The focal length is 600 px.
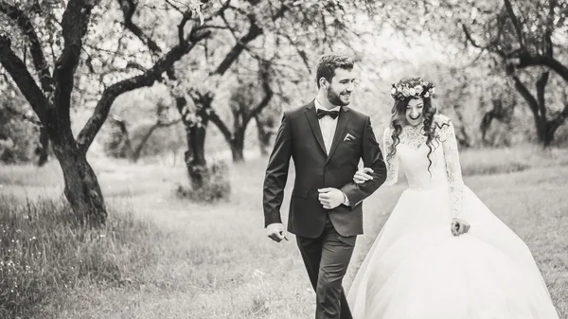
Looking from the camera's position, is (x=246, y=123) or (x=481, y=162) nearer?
(x=481, y=162)

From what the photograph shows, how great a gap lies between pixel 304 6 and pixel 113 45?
4390mm

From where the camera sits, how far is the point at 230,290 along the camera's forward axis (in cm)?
712

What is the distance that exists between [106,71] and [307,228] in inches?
292

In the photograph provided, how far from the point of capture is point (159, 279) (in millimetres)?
7535

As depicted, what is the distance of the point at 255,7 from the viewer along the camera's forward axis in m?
10.9

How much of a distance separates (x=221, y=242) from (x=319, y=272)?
5.64 m

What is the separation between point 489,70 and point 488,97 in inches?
276

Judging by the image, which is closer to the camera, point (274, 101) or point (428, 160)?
point (428, 160)

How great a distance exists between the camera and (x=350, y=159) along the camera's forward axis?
14.5ft

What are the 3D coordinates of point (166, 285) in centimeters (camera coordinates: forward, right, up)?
(736, -145, -155)

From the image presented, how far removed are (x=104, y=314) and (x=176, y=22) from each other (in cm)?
1099

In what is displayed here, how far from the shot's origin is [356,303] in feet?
16.9

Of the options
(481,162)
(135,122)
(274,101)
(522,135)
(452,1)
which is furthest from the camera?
(135,122)

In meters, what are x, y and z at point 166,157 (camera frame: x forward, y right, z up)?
(52.78, -10.41, 0.17)

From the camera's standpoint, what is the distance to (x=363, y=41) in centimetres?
1057

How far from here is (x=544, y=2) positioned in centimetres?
1511

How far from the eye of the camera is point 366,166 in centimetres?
447

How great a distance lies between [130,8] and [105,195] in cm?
803

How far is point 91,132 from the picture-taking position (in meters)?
9.70

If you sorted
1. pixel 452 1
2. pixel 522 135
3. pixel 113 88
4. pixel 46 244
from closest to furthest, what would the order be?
pixel 46 244 → pixel 113 88 → pixel 452 1 → pixel 522 135

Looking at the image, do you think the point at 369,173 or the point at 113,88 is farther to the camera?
the point at 113,88

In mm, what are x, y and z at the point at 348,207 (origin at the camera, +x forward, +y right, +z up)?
(4395, 477, -355)
